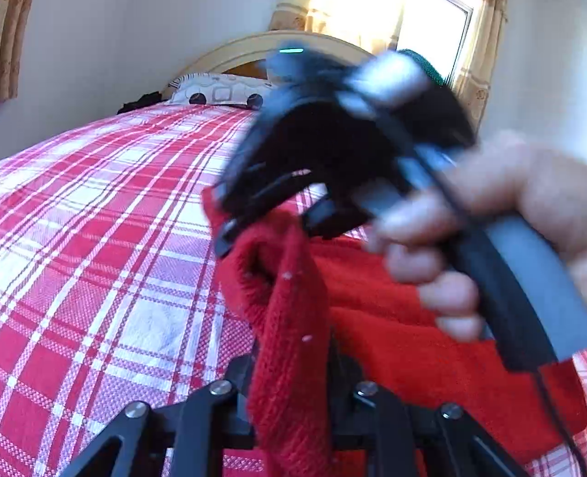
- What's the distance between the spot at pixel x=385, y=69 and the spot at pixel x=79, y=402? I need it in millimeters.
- About 213 mm
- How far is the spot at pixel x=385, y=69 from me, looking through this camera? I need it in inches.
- About 3.6 in
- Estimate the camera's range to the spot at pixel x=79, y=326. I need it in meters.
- About 0.137 m
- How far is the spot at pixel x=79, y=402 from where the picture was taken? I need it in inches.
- About 3.8 in
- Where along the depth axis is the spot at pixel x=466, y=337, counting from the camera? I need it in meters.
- About 0.087 m
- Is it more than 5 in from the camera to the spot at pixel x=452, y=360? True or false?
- True
